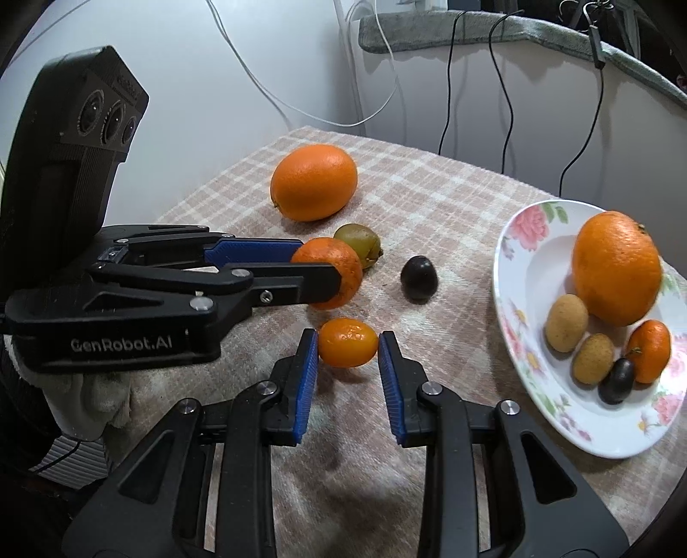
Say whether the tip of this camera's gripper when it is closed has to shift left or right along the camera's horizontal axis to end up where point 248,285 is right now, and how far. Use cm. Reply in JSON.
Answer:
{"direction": "left", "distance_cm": 3.6}

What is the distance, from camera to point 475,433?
2.48 inches

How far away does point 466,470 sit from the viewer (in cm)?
4.4

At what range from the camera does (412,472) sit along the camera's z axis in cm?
9.4

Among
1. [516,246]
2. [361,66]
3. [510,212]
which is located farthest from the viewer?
[361,66]

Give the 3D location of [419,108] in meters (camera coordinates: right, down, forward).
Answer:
(0.141, -0.308, 0.420)

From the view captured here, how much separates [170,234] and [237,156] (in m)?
0.303

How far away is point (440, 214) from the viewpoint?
0.680ft

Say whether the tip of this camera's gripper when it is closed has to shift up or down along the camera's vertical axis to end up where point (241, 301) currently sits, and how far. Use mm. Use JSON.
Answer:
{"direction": "up", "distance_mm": 26}

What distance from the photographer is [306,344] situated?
0.355ft

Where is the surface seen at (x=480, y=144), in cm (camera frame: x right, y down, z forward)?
(24.0, -22.5, 38.7)

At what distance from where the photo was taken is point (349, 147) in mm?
323

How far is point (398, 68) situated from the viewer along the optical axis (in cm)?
38.0

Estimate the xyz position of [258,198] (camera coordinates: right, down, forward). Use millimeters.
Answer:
(-97, -82, 279)

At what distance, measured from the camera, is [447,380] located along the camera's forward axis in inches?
4.88

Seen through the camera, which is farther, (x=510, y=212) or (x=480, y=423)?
(x=510, y=212)

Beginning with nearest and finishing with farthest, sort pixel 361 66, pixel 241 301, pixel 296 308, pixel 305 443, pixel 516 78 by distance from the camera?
pixel 241 301 < pixel 305 443 < pixel 296 308 < pixel 516 78 < pixel 361 66

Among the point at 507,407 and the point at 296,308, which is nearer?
the point at 507,407

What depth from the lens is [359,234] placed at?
17.0 centimetres

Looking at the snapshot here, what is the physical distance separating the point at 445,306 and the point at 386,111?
0.479m

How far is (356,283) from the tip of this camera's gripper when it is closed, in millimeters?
32

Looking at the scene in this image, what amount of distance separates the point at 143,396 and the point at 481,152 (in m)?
0.562

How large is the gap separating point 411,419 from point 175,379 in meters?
0.161

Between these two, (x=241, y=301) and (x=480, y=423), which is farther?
(x=241, y=301)

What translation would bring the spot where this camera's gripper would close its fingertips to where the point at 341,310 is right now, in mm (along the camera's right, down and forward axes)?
(-4, -12, 37)

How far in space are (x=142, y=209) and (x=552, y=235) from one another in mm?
473

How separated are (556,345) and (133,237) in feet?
0.789
